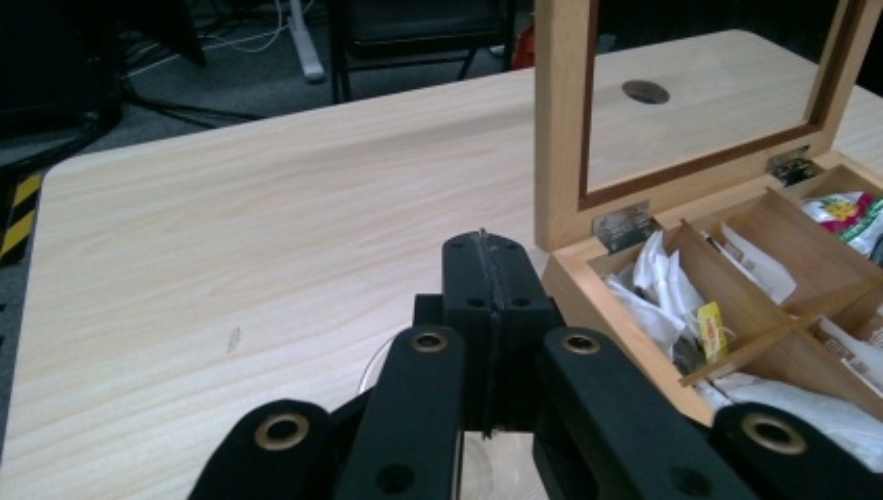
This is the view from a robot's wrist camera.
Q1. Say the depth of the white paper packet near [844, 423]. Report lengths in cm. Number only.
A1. 17.1

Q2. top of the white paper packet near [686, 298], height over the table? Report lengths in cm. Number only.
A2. 7.7

